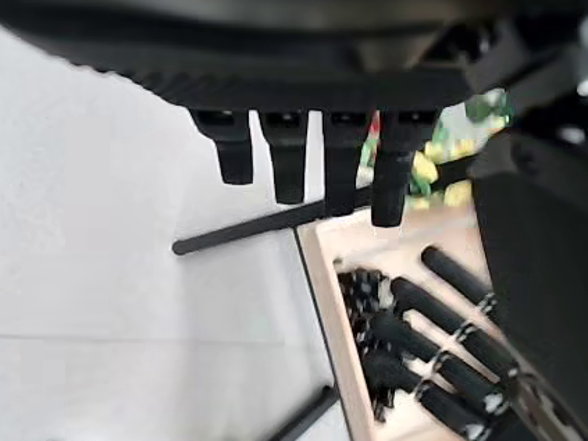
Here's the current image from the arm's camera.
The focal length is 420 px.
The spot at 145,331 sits 690 mm from the camera.
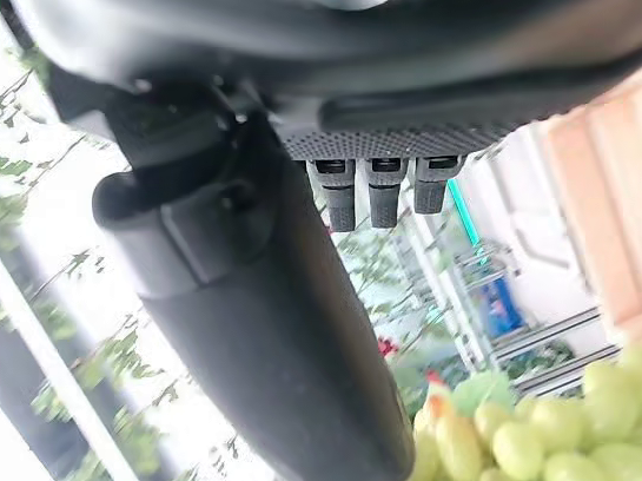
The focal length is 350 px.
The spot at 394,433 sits 77 mm from the camera.
